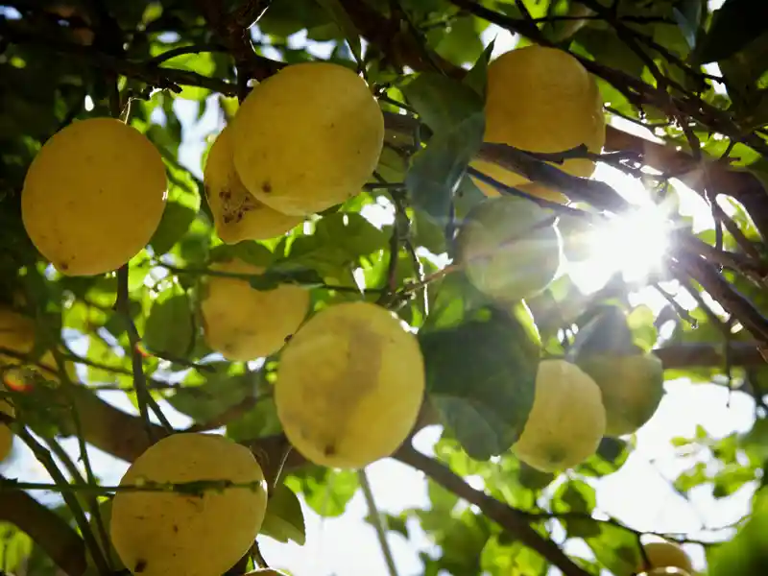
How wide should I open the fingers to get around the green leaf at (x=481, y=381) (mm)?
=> 50 mm
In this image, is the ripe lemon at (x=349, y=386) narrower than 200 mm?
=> yes
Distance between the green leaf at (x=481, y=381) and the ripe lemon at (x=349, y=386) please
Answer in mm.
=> 61 mm
